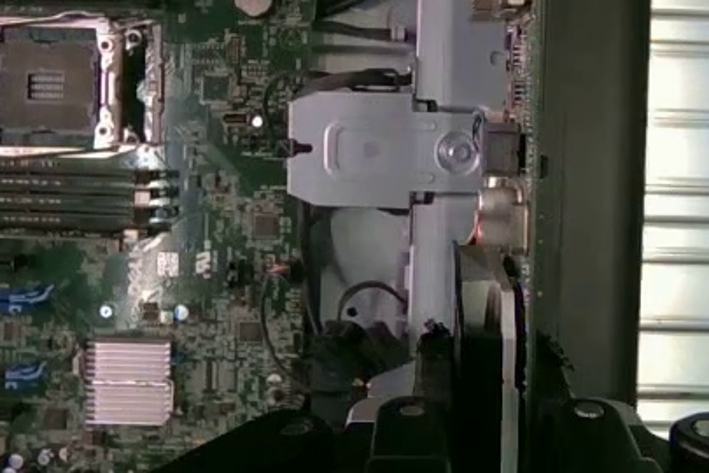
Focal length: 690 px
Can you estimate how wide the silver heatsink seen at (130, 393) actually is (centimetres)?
Looks like 4.6 centimetres.

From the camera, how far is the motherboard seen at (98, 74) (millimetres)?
Somewhere near 371 millimetres.

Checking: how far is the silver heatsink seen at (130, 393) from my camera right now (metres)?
Roughly 0.371 metres.

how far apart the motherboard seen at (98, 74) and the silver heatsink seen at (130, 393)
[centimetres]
About 17.4 centimetres.

